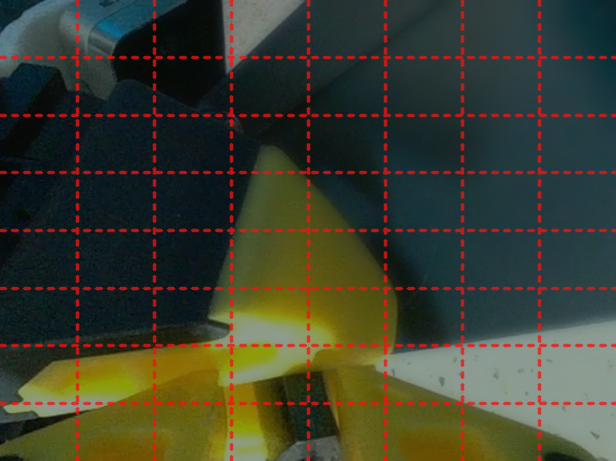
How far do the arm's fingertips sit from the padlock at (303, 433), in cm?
0.8
